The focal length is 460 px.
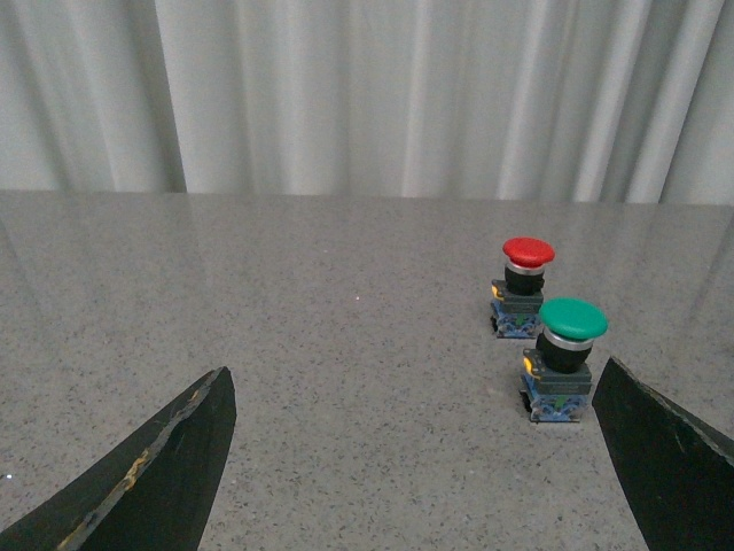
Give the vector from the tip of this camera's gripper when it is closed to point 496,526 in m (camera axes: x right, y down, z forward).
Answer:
(0.056, 0.107, 0.131)

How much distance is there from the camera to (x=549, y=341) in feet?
0.892

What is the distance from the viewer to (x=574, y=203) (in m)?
0.664

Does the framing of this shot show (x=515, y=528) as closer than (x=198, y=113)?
Yes

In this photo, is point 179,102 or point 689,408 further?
point 179,102

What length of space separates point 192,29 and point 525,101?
0.442 meters

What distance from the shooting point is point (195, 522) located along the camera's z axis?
8.3cm

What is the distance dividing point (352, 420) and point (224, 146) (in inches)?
19.96

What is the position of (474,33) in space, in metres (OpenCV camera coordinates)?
(0.138, -0.319, 0.584)

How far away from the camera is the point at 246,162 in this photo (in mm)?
685

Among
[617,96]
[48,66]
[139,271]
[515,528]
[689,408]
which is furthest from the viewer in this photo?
[48,66]

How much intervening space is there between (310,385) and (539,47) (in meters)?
0.513

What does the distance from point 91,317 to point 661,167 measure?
72.7cm

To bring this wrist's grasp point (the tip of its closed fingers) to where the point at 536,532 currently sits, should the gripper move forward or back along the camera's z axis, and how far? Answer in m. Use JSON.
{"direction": "forward", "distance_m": 0.129}

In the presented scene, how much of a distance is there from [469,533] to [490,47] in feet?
1.885

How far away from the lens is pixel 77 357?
0.351 metres

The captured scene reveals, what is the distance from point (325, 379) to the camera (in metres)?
0.330

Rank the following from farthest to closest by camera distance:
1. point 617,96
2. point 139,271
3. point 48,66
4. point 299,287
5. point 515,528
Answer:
point 48,66 → point 617,96 → point 139,271 → point 299,287 → point 515,528

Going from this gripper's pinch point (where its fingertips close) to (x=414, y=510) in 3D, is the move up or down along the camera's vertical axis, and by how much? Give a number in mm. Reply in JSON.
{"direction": "down", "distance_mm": 102}

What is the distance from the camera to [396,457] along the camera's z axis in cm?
27.0

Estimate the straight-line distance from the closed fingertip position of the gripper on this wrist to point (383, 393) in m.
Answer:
0.224

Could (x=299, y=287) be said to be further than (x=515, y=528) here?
Yes

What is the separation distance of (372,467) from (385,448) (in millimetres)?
17

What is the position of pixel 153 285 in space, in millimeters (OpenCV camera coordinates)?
(-210, 3, 449)

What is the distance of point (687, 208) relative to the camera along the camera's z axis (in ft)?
2.130

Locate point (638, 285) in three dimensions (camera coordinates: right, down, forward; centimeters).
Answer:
(27.1, 0.3, 45.4)

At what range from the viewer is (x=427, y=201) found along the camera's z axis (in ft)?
2.191
